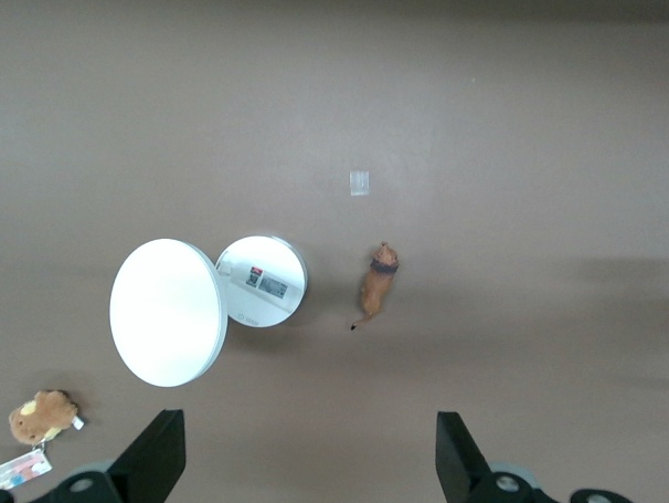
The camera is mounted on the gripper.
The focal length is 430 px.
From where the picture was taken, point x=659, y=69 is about 53.4 cm away.
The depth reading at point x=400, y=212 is 56.2 cm.
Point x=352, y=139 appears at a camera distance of 55.4 cm.
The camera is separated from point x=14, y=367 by 59.6 cm.
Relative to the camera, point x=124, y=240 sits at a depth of 57.4 cm.
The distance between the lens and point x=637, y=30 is 53.0 cm.
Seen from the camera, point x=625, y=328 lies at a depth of 56.9 cm.
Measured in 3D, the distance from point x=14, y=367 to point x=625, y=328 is 84.4 cm.
